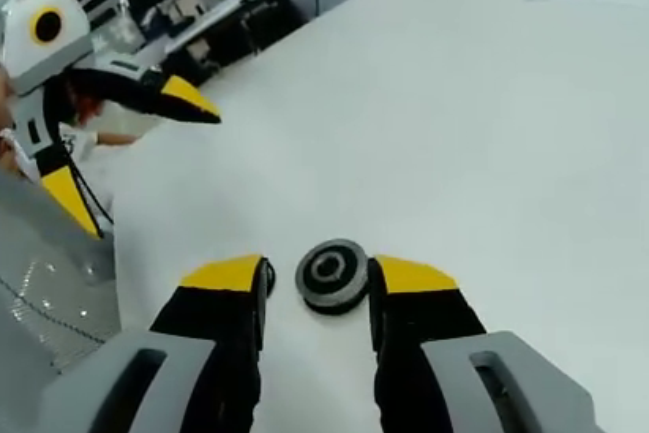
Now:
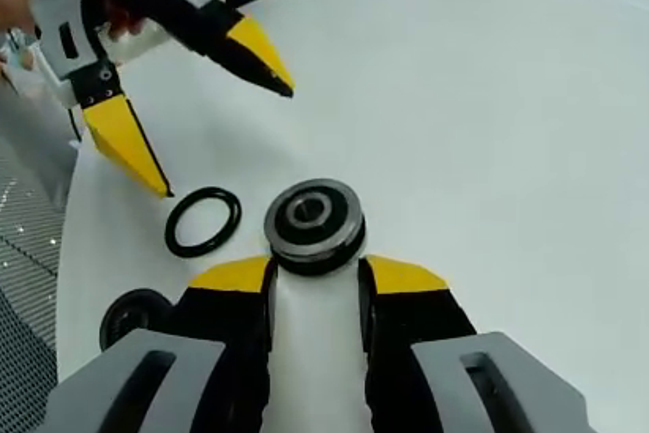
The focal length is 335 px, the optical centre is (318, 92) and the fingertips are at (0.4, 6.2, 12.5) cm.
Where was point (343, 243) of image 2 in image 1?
[357, 288]
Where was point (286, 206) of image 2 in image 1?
[310, 265]
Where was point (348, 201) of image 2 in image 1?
[356, 254]
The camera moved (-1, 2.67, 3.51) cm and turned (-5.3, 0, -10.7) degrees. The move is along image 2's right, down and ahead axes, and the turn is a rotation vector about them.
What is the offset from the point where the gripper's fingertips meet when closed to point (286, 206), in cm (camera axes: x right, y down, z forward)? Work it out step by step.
Match in image 1: (310, 265)
Lens distortion: too large to triangulate
Depth by eye ≈ 13.9 cm
Right of the camera ≈ -1.4 cm
Down from the camera ≈ 4.9 cm
From the fingertips = (right, down, depth) − fingertips = (-1.4, 4.9, 13.9) − (0.4, 6.2, 12.5) = (-1.8, -1.3, 1.4) cm
If I closed now, would that point be between the fingertips? maybe
